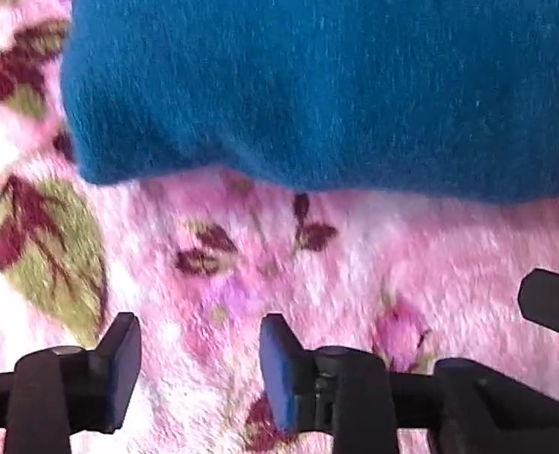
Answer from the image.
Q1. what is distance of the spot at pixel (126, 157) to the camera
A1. Depth: 0.192 metres.

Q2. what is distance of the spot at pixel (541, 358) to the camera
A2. Depth: 0.265 metres.

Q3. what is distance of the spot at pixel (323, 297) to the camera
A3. Depth: 0.239 metres.

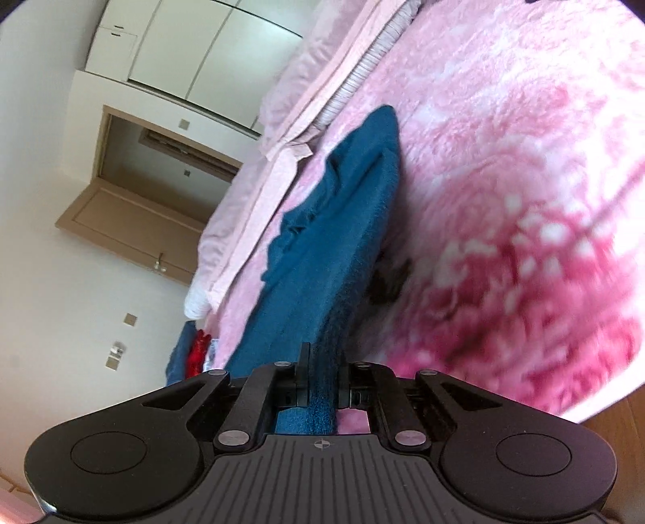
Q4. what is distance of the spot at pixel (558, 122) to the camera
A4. Depth: 0.168 metres.

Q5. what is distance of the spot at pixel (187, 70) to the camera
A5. Depth: 1.719 metres.

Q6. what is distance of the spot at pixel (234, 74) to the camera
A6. Depth: 1.815 metres.

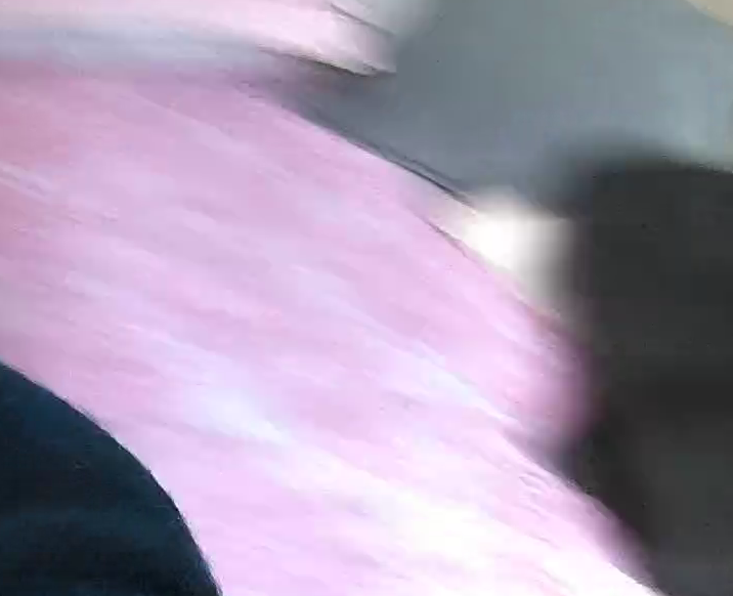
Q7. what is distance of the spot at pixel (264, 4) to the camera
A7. Depth: 0.724 metres.

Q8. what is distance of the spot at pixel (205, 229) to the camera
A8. Depth: 0.479 metres.

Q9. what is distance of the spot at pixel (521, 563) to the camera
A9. Depth: 0.343 metres.

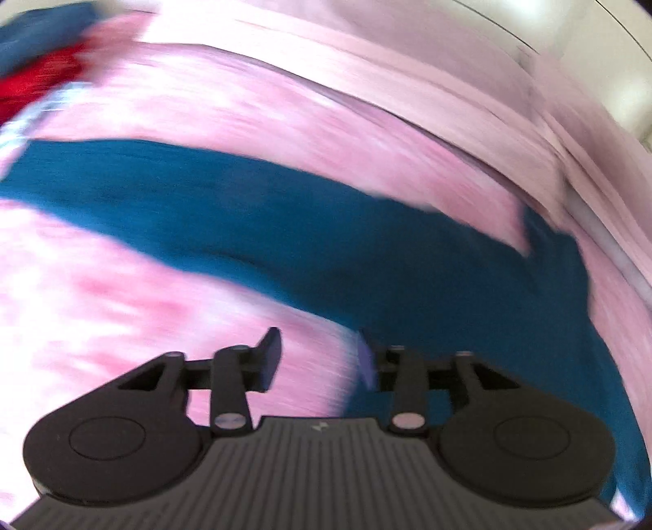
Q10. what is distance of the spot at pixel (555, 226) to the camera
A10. Depth: 0.377 metres.

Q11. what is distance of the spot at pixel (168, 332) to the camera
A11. Depth: 0.178 metres.

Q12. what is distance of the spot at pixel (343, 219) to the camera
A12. Depth: 0.269 metres.

